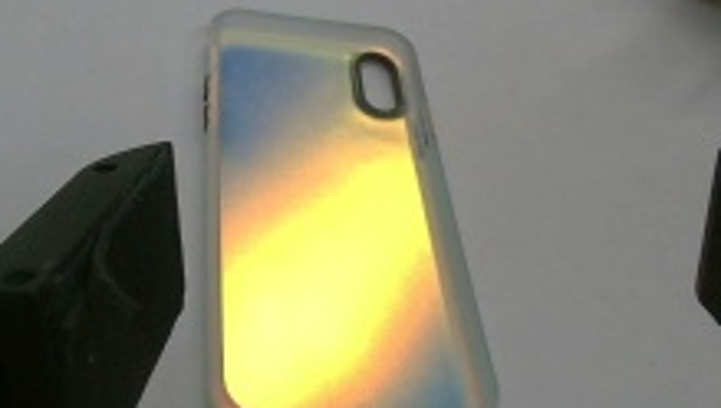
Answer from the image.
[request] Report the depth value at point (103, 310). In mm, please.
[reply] 77
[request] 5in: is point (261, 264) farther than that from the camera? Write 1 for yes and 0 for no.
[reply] 1
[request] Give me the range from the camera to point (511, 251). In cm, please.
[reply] 22.6
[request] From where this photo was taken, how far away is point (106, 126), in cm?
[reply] 20.9
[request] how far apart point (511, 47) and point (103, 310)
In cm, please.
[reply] 24.7
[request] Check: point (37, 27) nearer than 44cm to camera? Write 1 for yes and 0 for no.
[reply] 1
